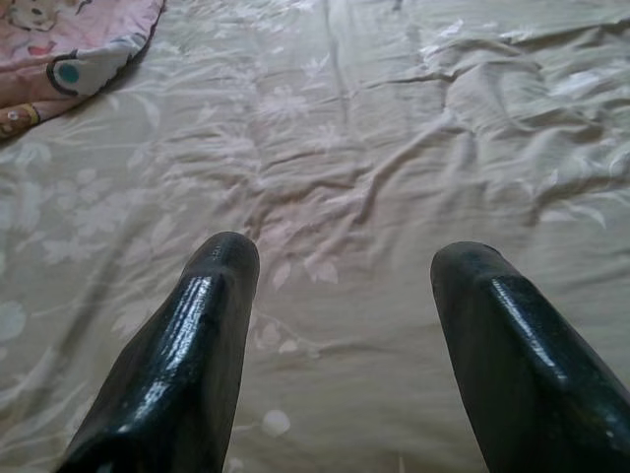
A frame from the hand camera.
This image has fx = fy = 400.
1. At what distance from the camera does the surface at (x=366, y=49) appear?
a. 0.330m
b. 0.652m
b
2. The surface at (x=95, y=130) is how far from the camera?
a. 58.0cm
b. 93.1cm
a
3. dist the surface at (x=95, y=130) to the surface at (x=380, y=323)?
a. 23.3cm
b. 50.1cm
b
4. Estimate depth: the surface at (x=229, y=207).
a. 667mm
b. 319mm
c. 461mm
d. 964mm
c
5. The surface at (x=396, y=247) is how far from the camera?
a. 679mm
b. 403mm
b
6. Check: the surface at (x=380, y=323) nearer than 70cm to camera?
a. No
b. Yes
b
